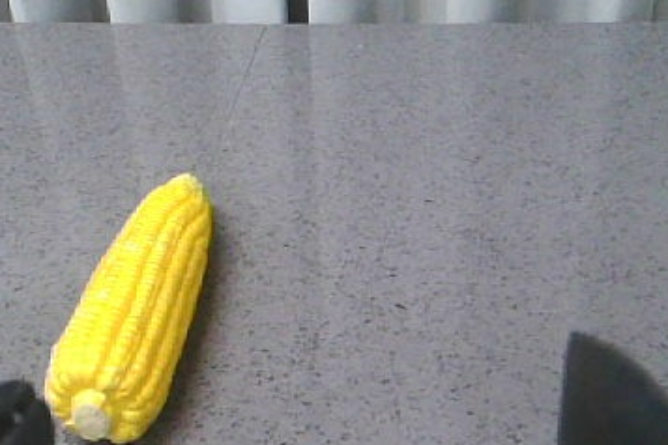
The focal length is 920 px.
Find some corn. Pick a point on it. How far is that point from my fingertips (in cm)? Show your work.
Where the fingertips would meet: pixel (317, 440), depth ≈ 11.7 cm
Corn: pixel (115, 358), depth ≈ 36.4 cm
Forward = object depth - fingertip depth = 36.4 - 11.7 = 24.7 cm
Right of the fingertips ≈ -7.3 cm
Down from the fingertips ≈ 3.5 cm
Distance = sqrt(forward^2 + right^2 + down^2) = sqrt(24.7^2 + (-7.3)^2 + 3.5^2) = 26.0 cm
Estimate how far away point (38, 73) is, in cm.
70.5
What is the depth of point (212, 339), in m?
0.439
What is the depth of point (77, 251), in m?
0.506
